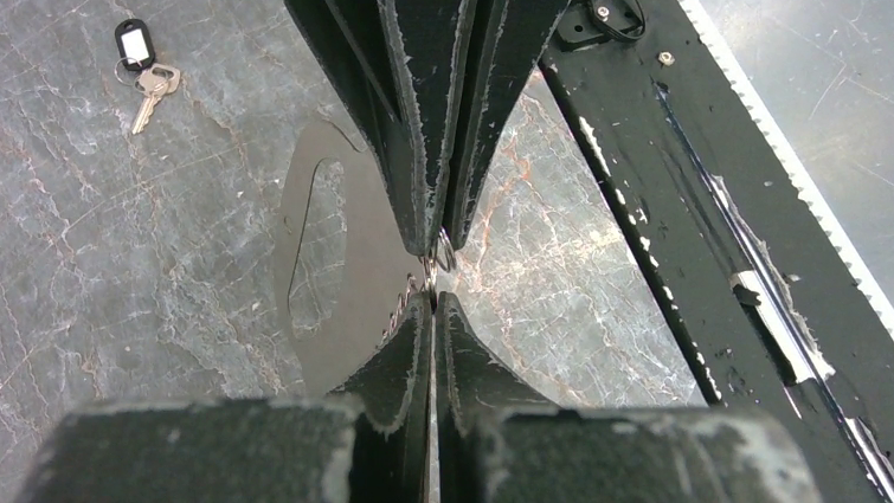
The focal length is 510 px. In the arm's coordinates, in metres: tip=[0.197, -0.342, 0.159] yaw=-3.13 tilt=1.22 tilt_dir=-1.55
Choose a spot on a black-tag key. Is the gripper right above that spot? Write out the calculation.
Black-tag key: pixel (132, 32)
Where the gripper would land: (440, 362)
Gap right in the picture ≈ -0.213 m
Gap up in the picture ≈ 0.222 m
Picture right, in the arm's axes = (cos(yaw), sin(yaw)) = (cos(-3.13), sin(-3.13)) = (-1.000, -0.012)
Picture up, in the arm's axes = (-sin(yaw), cos(yaw)) = (0.012, -1.000)
Move = gap right × picture right + gap up × picture up = -0.213 × (-1.000, -0.012) + 0.222 × (0.012, -1.000) = (0.216, -0.219) m
New position = tip + move = (0.197, -0.342) + (0.216, -0.219) = (0.413, -0.561) m
Length of the move = √(0.216² + (-0.219)²) = 0.308 m
Lined up (within 0.02 m)? 0.308 ≥ 0.02, so no
